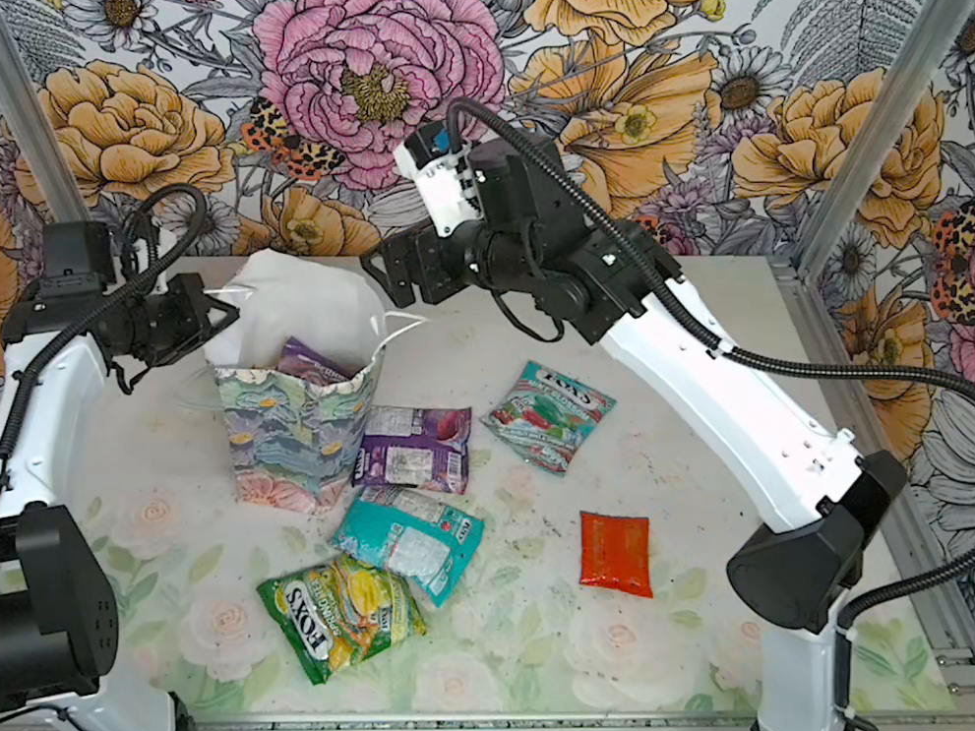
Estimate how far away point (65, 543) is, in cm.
44.4
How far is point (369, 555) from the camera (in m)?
0.871
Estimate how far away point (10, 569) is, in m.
0.485
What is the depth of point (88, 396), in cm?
57.2
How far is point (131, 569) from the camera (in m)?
0.908
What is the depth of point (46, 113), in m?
1.057
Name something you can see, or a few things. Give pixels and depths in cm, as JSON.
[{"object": "green Fox's candy packet", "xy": [347, 603], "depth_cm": 84.5}]
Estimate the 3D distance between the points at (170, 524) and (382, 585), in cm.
28.9
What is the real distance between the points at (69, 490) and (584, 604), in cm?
61.0
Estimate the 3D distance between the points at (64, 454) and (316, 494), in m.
0.448
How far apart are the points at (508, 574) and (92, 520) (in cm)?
52.7
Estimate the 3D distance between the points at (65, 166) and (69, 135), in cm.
5.6
